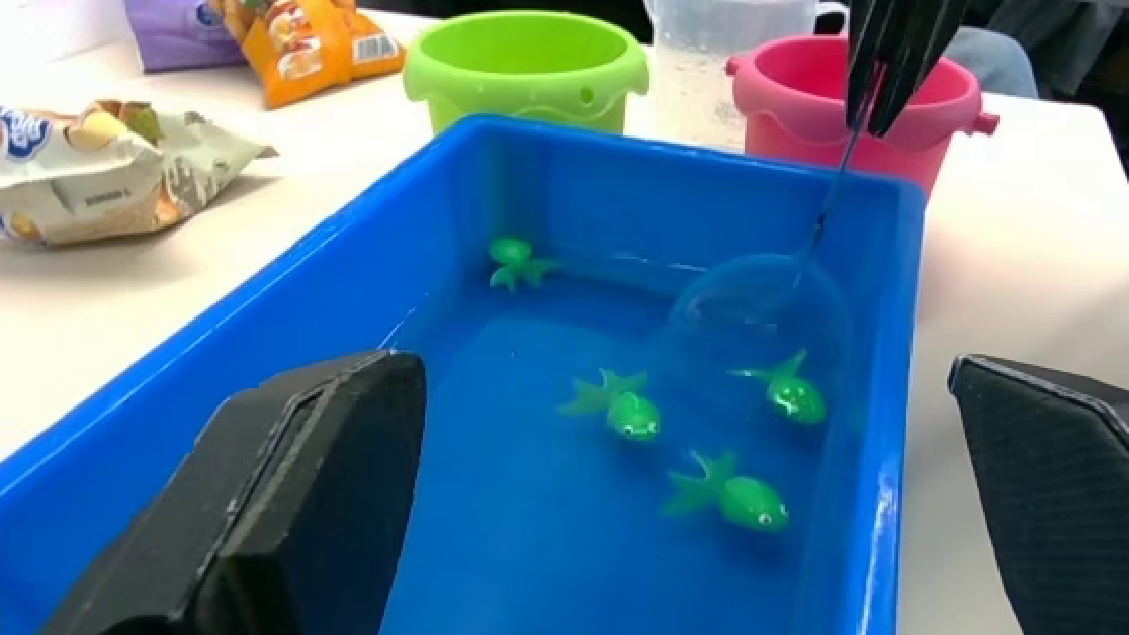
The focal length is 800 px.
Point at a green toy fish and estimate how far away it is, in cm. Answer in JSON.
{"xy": [749, 502], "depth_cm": 23.9}
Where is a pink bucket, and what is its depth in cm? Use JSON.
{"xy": [790, 112], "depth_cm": 32.5}
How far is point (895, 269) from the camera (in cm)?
23.7
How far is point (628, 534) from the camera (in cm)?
23.6
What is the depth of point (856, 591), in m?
0.143
